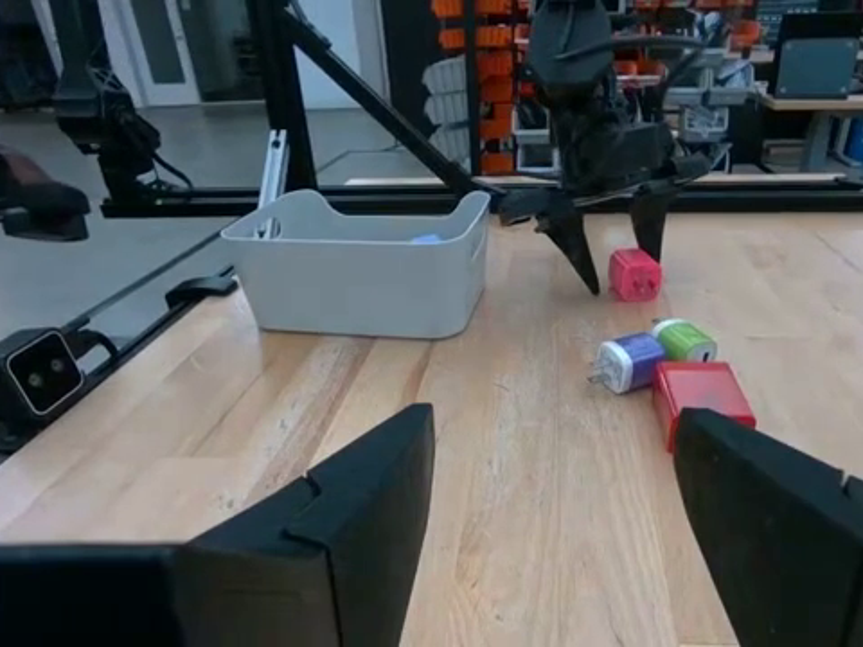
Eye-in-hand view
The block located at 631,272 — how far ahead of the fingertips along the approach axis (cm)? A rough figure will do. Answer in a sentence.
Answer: The approach depth from the fingertips to the block located at 631,272 is about 39 cm.
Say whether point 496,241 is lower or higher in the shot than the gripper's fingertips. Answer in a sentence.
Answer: Point 496,241 is higher in the shot.
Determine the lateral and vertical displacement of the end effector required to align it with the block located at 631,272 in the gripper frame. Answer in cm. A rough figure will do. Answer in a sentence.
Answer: It's 11 cm to the right and 7 cm down in the gripper's frame.
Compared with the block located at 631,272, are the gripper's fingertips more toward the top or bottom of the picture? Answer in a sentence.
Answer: The gripper's fingertips are nearer the bottom of the picture than the block located at 631,272.
